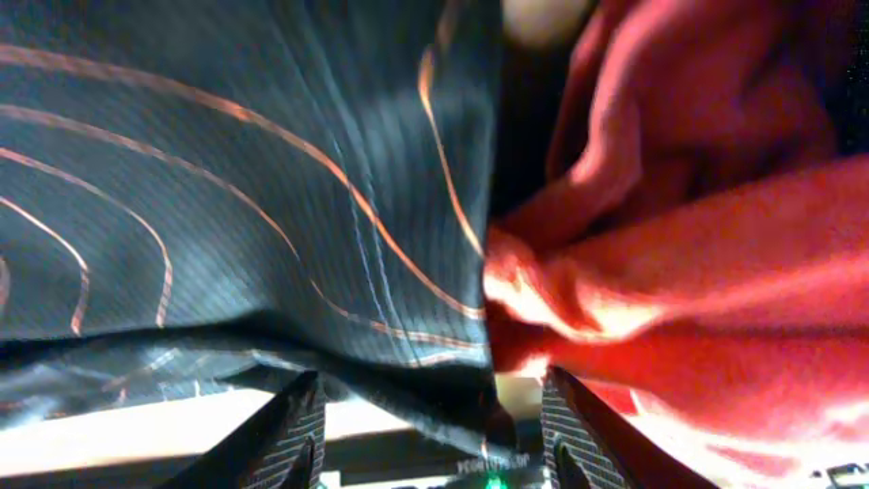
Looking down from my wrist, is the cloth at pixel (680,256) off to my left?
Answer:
no
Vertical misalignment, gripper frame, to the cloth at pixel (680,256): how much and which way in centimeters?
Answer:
4.1 up
